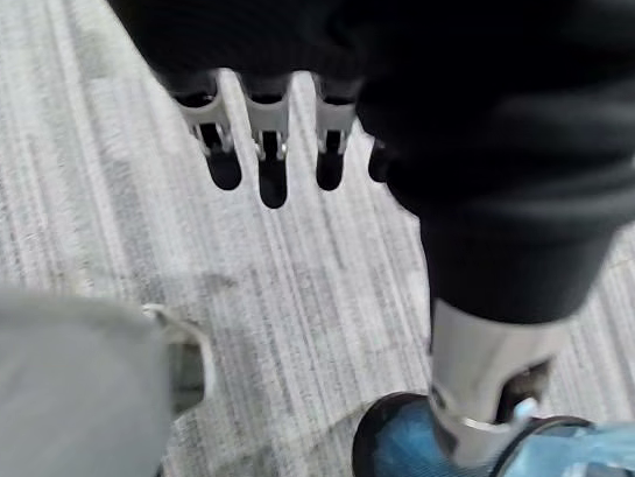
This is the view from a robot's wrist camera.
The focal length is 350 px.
Depth difference? the surface at column 394, row 260 vs. the surface at column 327, row 169. [mm] No need to be exact.
Answer: 385 millimeters
Next, the distance between the surface at column 394, row 260 and the surface at column 361, row 352. [mm] No need to be exact.
Answer: 154 millimeters
Work out which of the surface at column 106, row 74 and the surface at column 540, row 133 is closer to the camera.
Answer: the surface at column 540, row 133
